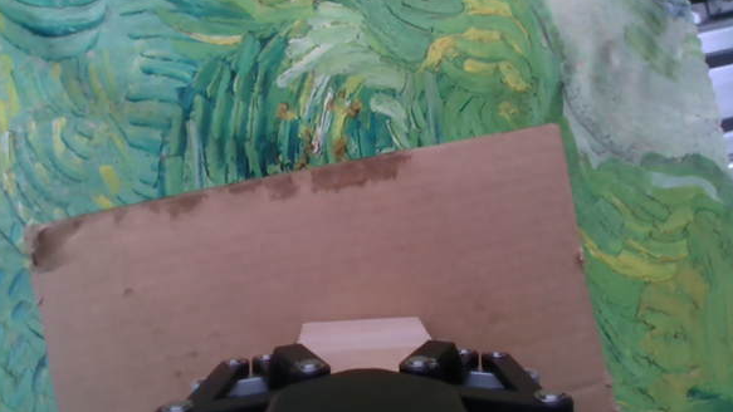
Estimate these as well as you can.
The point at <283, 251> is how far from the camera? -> 0.302 m, roughly.
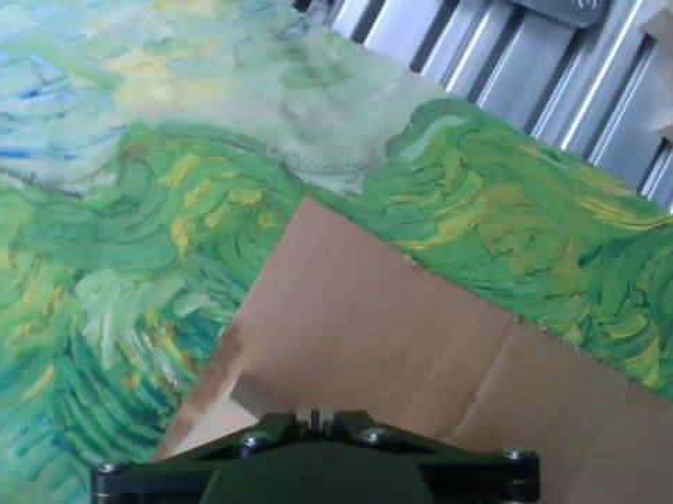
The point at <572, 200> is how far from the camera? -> 0.393 m, roughly.
